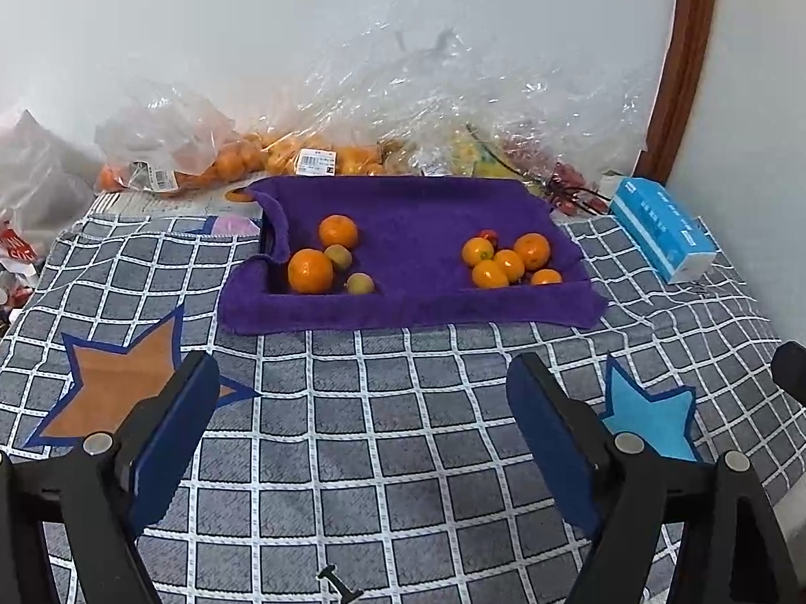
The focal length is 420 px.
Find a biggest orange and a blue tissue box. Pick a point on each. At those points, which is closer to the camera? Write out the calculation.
Biggest orange: pixel (310, 270), depth ≈ 37.3 cm
Blue tissue box: pixel (673, 242), depth ≈ 41.7 cm
Comparison: 37.3 < 41.7
Closer: biggest orange
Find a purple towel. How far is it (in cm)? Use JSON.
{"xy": [413, 224], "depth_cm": 49.6}
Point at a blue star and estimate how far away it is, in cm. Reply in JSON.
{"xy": [662, 419], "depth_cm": 28.2}
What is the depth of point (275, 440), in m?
0.269
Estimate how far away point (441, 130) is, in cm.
56.1
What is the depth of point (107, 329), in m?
0.337
